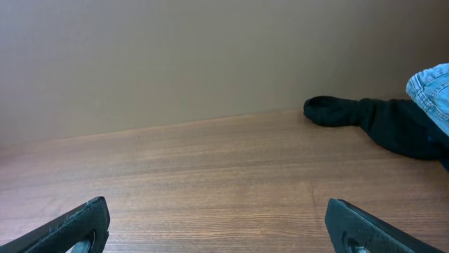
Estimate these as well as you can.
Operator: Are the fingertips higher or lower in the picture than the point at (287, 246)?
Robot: In the picture, the fingertips appear higher than the point at (287, 246).
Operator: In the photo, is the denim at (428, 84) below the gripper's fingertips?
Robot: No.
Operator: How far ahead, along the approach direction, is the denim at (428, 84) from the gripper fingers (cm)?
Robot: The forward offset of the denim at (428, 84) from the gripper's fingertips along the gripper's axis is 25.0 cm.
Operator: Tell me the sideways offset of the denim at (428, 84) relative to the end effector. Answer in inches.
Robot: The horizontal offset in the image from the tool tip to the denim at (428, 84) is 11.6 in to the right.
